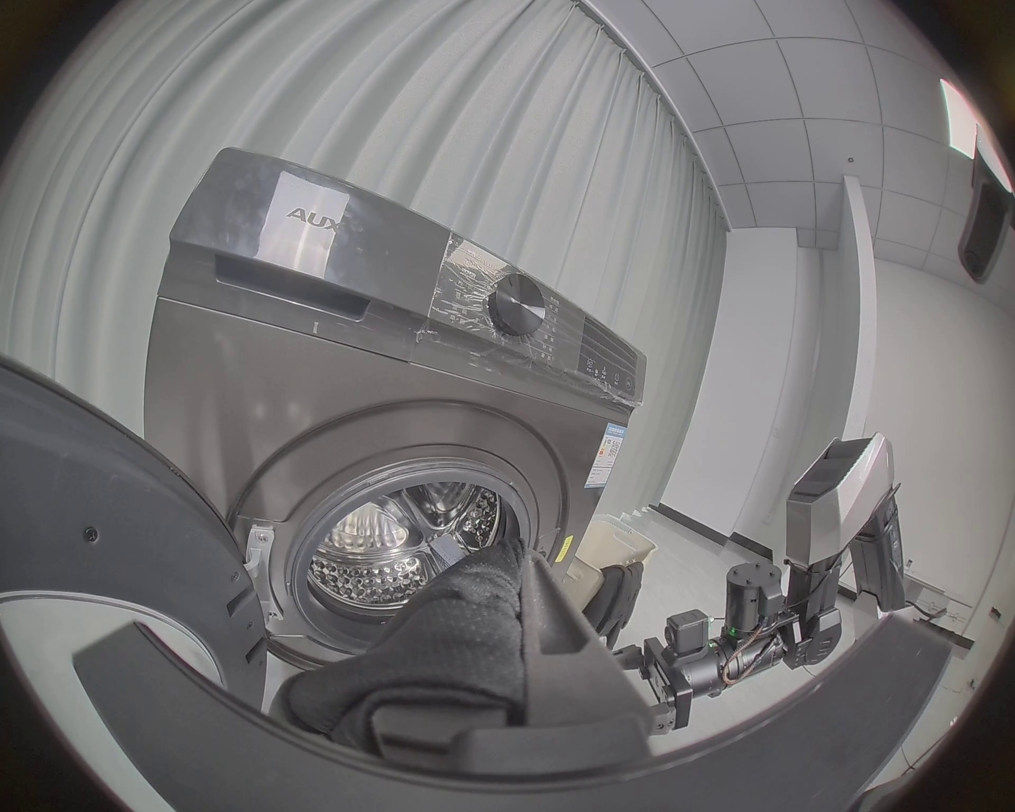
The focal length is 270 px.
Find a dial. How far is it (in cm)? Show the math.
Position in the image: (516, 305)
Opposite edges: (507, 274), (524, 335)
Size in pixels = √((524 − 507)² + (335 − 274)²) = 63 px
True size ≈ 6.0 cm
Distance = focal length × true size ÷ size in pixels = 270 × 6.0 ÷ 63 = 25.7 cm
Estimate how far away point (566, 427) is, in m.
0.355
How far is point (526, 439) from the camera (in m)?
0.332
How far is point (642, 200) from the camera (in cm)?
113.5
